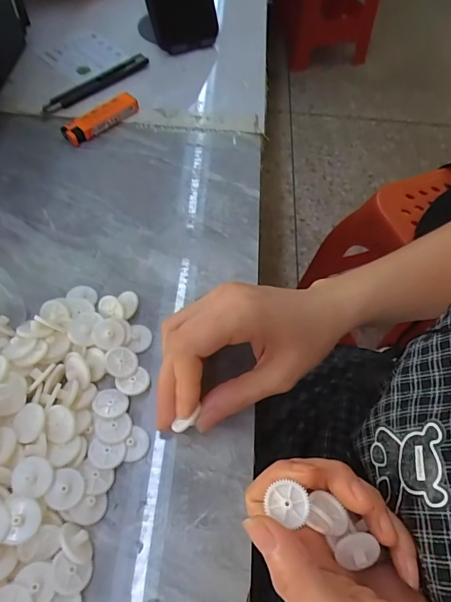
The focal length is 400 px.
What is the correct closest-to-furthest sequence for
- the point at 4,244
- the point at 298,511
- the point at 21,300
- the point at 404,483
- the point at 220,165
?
the point at 298,511
the point at 404,483
the point at 21,300
the point at 4,244
the point at 220,165

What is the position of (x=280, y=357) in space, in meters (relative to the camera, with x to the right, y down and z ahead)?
(0.033, 0.034, 0.244)

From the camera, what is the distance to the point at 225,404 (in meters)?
0.242

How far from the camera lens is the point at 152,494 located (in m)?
0.240

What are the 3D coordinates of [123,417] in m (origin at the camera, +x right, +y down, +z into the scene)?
(-0.065, 0.074, 0.257)

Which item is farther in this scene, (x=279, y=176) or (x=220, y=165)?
(x=279, y=176)

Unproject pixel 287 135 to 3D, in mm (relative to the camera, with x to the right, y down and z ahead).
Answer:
(259, -695, 1683)

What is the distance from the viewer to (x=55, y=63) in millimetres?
469

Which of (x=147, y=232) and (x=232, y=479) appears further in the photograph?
(x=147, y=232)

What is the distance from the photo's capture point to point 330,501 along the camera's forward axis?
0.201m

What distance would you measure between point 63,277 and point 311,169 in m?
1.441

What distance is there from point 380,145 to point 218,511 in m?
1.722

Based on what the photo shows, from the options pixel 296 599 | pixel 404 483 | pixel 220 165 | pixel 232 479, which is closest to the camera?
pixel 296 599

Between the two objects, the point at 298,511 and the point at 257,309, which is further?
the point at 257,309

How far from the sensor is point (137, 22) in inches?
20.19

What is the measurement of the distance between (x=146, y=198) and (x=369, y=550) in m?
0.307

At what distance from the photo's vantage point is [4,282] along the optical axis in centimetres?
28.1

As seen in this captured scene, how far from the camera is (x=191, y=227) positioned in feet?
1.144

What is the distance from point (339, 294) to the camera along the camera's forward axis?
0.923ft

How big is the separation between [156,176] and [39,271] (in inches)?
5.52

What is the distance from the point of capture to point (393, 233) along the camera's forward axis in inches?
30.13

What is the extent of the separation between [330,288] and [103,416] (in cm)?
17.9

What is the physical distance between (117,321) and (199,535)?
144 mm
